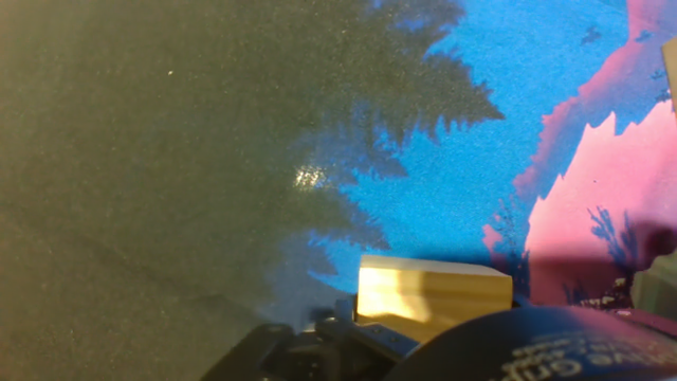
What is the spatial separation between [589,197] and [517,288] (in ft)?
0.195

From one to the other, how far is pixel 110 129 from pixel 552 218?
0.772 feet

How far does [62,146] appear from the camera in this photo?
25.5 cm

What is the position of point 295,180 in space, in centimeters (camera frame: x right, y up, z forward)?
(-2.6, 0.6, 25.1)

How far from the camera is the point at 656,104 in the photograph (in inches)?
9.74

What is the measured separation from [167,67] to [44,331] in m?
0.153

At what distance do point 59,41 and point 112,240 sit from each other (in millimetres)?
111

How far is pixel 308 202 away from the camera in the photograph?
0.250 m

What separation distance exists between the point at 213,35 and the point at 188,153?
65mm

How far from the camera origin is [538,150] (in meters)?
0.248

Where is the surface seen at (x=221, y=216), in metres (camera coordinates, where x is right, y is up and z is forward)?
(-0.065, -0.012, 0.251)

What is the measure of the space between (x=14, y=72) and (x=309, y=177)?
0.170m

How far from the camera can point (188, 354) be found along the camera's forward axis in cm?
24.7

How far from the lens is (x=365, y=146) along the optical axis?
25.1cm

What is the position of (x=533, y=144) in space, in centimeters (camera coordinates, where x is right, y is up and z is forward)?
(9.7, 2.5, 24.8)

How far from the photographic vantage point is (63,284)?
25.1 centimetres

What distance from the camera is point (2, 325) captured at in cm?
25.1

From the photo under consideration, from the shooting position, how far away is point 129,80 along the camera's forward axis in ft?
0.840
